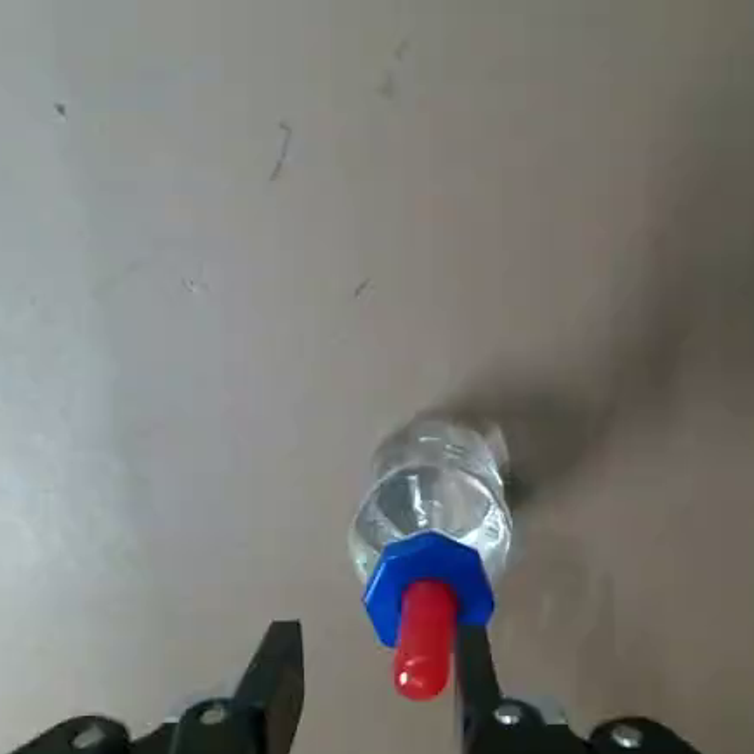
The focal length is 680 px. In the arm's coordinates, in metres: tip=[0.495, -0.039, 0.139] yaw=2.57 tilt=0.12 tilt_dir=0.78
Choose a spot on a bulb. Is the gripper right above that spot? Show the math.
Bulb: pixel (423, 636)
Spot straight below the gripper: (389, 594)
Gap right in the picture ≈ 0.009 m
Gap up in the picture ≈ 0.000 m
Picture right, in the arm's axes = (cos(yaw), sin(yaw)) = (cos(2.57), sin(2.57)) = (-0.841, 0.541)
Picture up, in the arm's axes = (-sin(yaw), cos(yaw)) = (-0.541, -0.841)
Move = gap right * picture right + gap up * picture up = 0.009 * (-0.841, 0.541) + 0.000 * (-0.541, -0.841) = (-0.008, 0.005) m
Target = tip + move = (0.495, -0.039) + (-0.008, 0.005) = (0.487, -0.034) m
Distance to move = sqrt((-0.008)^2 + 0.005^2) = 0.009 m
Lined up (within 0.02 m)? 0.009 < 0.02, so yes
